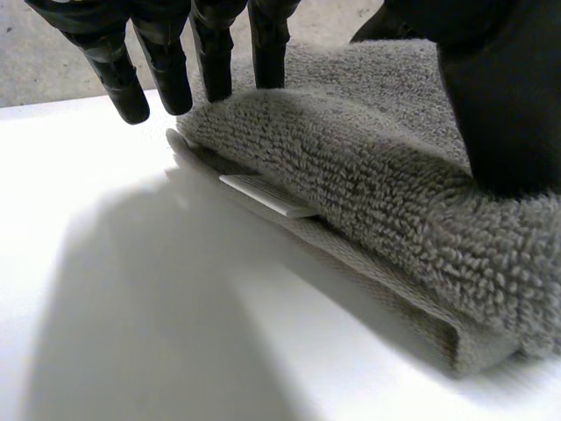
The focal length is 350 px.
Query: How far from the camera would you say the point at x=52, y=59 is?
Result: 510 millimeters.
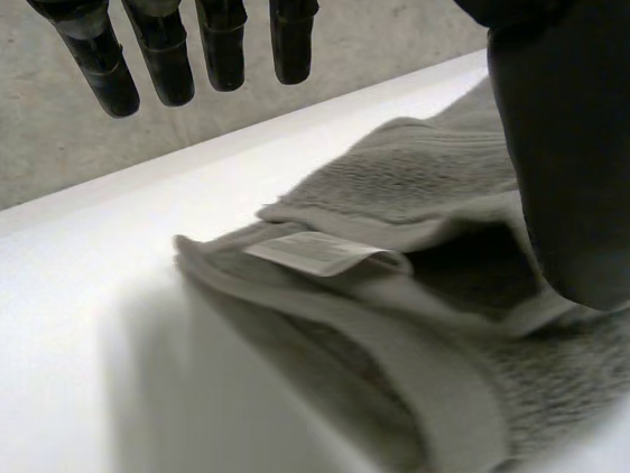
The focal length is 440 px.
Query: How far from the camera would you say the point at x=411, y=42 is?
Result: 781 millimeters.
